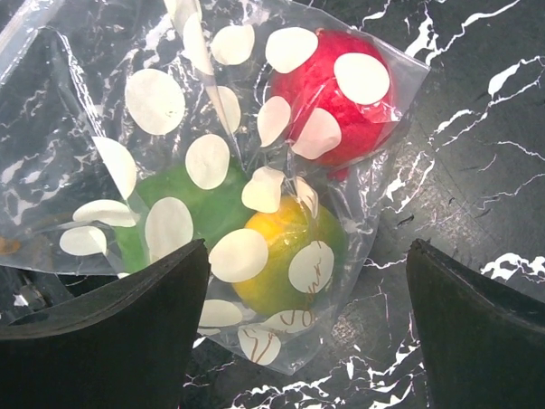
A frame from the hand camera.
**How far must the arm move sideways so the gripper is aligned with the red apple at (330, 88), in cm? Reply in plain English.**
Best guess: 1.2 cm to the right.

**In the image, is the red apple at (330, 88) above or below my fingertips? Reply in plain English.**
In the image, the red apple at (330, 88) is above the fingertips.

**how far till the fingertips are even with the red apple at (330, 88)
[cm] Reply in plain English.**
8.4 cm more.

